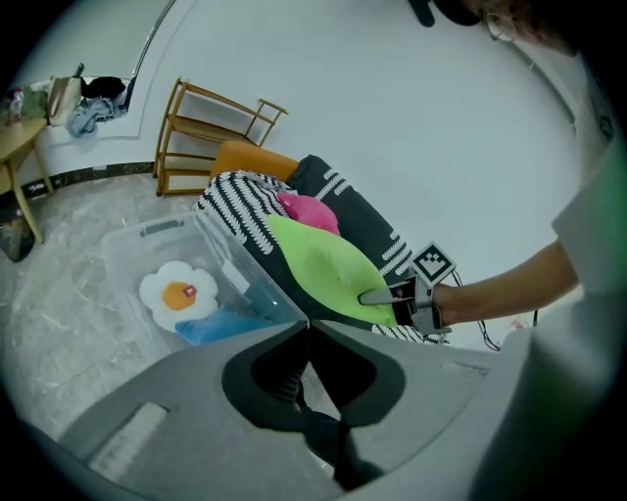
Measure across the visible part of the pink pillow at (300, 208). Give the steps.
True size ≈ 26.2 cm
Edges: (280, 202), (336, 220)
Size in pixels = √((336 - 280)² + (220 - 202)²) = 59 px
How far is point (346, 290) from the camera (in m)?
0.286
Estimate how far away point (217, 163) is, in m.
0.560
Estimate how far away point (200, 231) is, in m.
0.578
